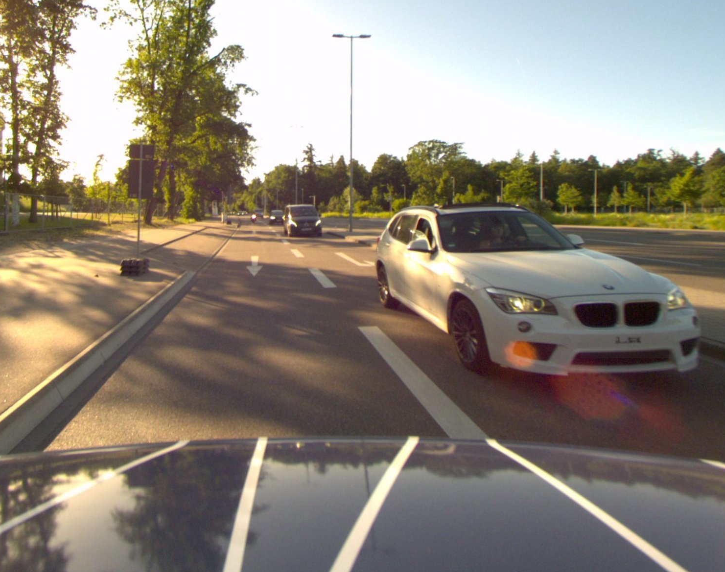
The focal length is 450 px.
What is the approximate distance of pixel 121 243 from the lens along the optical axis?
17505 millimetres

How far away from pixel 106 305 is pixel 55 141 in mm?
30193

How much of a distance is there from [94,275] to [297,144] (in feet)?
159

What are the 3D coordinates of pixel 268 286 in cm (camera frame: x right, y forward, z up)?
(-212, 995, -3)

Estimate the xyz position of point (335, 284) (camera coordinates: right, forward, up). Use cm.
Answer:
(-66, 1011, 4)

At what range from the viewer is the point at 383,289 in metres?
7.12

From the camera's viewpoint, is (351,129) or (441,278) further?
(351,129)

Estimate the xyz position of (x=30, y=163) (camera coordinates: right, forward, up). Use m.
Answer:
(-21.13, 24.02, 7.55)

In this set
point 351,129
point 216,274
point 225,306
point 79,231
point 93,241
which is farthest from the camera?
point 351,129

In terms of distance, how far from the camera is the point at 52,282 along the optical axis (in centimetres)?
837

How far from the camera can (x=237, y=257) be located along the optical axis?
15820mm

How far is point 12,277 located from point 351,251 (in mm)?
11401

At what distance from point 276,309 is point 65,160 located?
26.8 m

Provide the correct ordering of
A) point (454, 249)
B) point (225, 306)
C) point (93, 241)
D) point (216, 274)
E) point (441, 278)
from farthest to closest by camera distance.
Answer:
point (93, 241) → point (216, 274) → point (225, 306) → point (454, 249) → point (441, 278)

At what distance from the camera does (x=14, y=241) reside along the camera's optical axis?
623 inches

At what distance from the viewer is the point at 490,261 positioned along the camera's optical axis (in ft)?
18.2

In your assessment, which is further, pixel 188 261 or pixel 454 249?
pixel 188 261

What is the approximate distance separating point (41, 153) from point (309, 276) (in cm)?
2500

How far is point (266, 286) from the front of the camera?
9.88 m

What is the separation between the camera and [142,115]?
34188 millimetres

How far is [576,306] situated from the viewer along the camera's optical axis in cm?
455

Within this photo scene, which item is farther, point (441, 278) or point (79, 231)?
point (79, 231)

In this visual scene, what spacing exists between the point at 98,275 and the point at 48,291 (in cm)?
222
